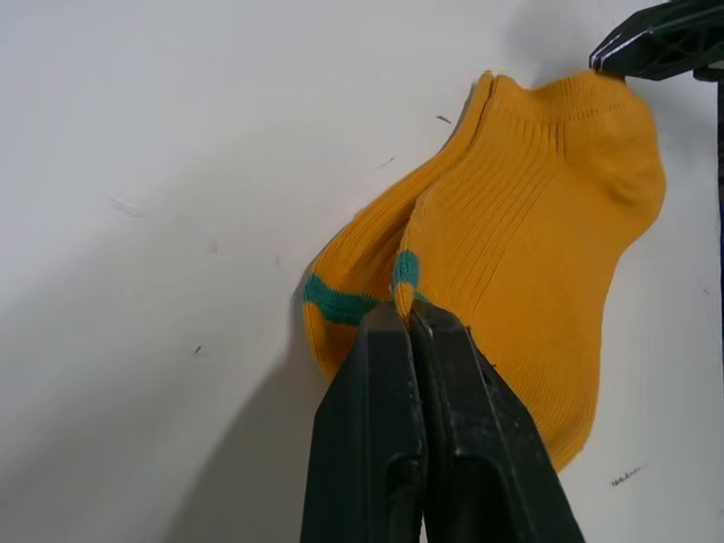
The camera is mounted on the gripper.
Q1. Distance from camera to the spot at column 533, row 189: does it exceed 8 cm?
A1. yes

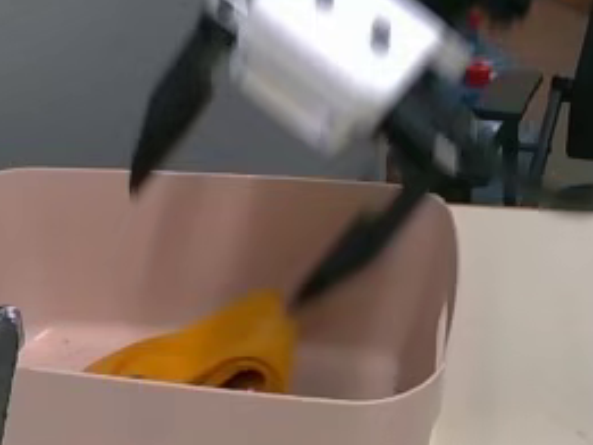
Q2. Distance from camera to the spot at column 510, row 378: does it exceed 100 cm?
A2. no

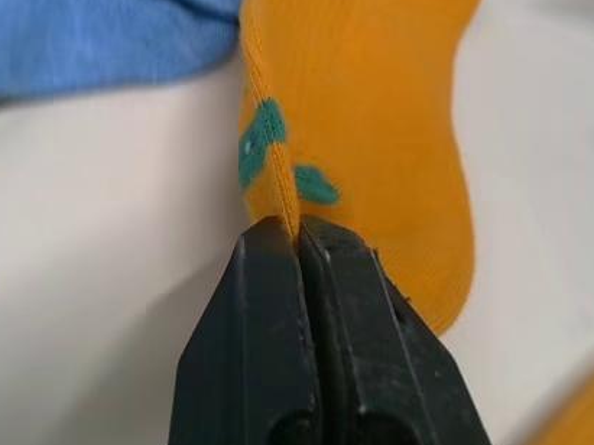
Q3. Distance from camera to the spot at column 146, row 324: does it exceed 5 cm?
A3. yes

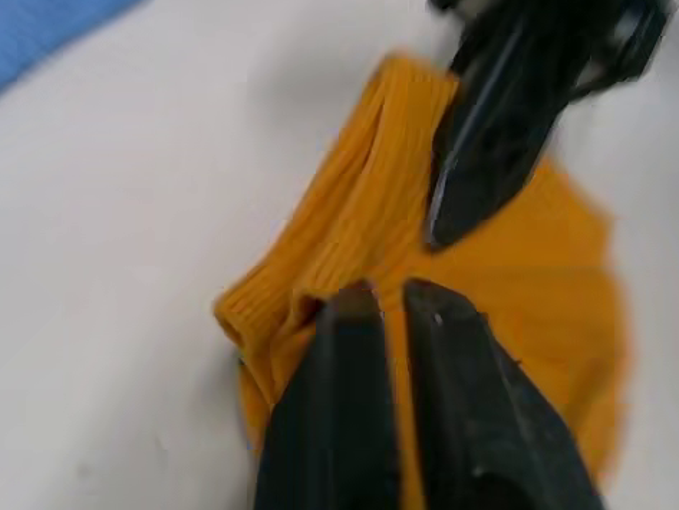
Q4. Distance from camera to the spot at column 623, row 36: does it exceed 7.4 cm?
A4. yes

